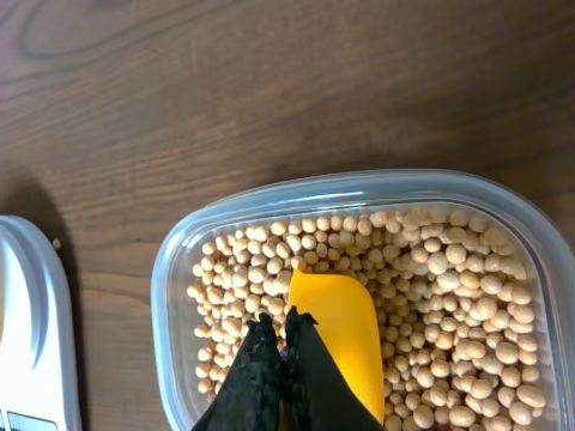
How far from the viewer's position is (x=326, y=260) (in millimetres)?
160

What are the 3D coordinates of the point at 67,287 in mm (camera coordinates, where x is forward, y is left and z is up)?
(300, 175, -58)

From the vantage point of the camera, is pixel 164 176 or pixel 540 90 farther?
pixel 164 176

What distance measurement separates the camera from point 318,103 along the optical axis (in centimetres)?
22.0

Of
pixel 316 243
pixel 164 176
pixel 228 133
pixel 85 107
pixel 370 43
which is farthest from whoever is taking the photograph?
pixel 85 107

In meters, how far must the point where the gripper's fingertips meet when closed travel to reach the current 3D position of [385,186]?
0.069

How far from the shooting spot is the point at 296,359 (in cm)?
7.4

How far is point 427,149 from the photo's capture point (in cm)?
19.6

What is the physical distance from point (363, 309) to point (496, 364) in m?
0.050

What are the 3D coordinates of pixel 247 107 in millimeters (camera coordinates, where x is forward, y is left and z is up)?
(239, 25, 67)

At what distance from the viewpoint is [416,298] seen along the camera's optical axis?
149 mm

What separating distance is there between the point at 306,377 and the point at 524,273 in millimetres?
102

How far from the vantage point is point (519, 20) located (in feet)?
0.590

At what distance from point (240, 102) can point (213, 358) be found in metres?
0.151

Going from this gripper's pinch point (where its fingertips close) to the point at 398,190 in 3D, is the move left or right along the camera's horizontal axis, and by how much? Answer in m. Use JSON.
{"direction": "right", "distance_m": 0.041}

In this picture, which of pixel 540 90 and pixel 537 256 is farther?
pixel 540 90

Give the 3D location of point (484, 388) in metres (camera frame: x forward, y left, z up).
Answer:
(0.136, -0.068, -0.060)

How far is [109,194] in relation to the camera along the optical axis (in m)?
0.290

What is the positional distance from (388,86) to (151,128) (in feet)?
0.540

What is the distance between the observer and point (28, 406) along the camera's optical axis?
0.975 feet

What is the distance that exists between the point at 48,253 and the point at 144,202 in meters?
0.097

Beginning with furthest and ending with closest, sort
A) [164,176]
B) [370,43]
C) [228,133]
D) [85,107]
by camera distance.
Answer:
1. [85,107]
2. [164,176]
3. [228,133]
4. [370,43]

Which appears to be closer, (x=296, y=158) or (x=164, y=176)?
(x=296, y=158)

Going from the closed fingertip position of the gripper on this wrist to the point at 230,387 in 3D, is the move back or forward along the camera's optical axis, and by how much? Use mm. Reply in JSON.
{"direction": "back", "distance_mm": 26}

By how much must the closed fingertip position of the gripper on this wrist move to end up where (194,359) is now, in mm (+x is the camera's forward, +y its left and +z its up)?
(86, 39, -34)

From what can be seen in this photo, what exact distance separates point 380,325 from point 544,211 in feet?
0.303

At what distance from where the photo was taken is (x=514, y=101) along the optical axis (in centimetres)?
18.0
